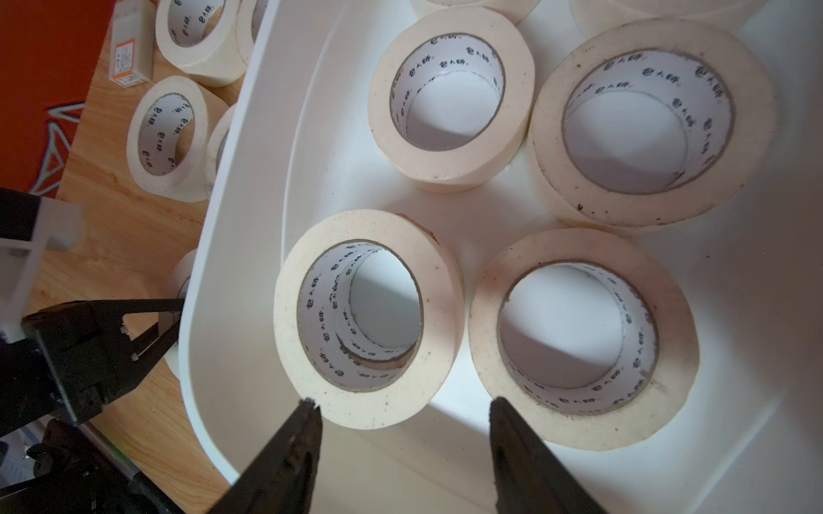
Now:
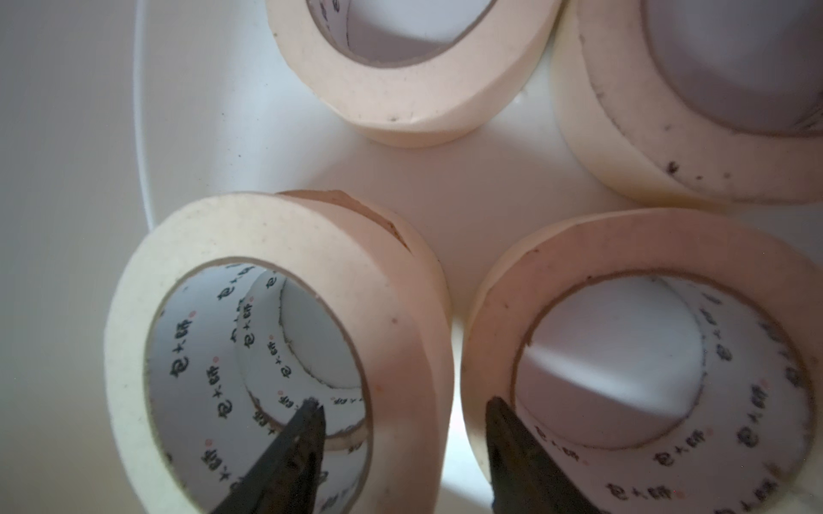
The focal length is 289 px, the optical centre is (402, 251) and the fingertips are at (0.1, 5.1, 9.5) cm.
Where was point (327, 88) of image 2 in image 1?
[399, 159]
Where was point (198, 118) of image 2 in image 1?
[314, 170]
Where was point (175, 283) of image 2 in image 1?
[323, 252]
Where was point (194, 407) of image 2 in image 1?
[314, 329]
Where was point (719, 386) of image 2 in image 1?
[628, 341]
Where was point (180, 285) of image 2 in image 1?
[325, 253]
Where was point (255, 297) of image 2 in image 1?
[340, 279]
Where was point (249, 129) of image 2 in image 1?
[340, 178]
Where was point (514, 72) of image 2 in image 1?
[501, 156]
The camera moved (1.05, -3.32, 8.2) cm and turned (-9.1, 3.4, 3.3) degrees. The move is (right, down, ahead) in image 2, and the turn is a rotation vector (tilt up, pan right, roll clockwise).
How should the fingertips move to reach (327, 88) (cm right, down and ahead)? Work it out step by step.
Match in image 1: (399, 159)
Lens distortion: small
With the camera's turn undone = (399, 159) rotated by (9.1, -3.4, -3.3) degrees = (374, 106)
Parallax in x = 374 - 327 = 47 px
Pixels from centre = 374 - 402 = -28 px
Depth = (focal length × move right - pixels from centre × move ahead) / parallax = (289 × 1.05 - (-28) × 8.2) / 47 = (303.45 - (-229.6)) / 47 = 533.05 / 47 = 11.3 cm
Right of the camera ≈ -3.0 cm
Down from the camera ≈ -6.0 cm
Offset = (right, down, depth) - fingertips = (-3.0, -6.0, 11.3) - (0.1, 5.1, 9.5) = (-3.1, -11.1, 1.8) cm
Would the fingertips close on that exact spot? no
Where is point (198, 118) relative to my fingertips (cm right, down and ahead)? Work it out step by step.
Match in image 1: (314, 170)
Lens distortion: small
With the camera's turn undone = (314, 170) rotated by (9.1, -3.4, -3.3) degrees = (283, 122)
Parallax in x = 283 - 198 = 85 px
Pixels from centre = 283 - 402 = -119 px
Depth = (focal length × move right - pixels from centre × move ahead) / parallax = (289 × 1.05 - (-119) × 8.2) / 85 = (303.45 - (-975.8)) / 85 = 1279.25 / 85 = 15.1 cm
Right of the camera ≈ -10.7 cm
Down from the camera ≈ -6.5 cm
Offset = (right, down, depth) - fingertips = (-10.7, -6.5, 15.1) - (0.1, 5.1, 9.5) = (-10.8, -11.6, 5.6) cm
Would the fingertips close on that exact spot? no
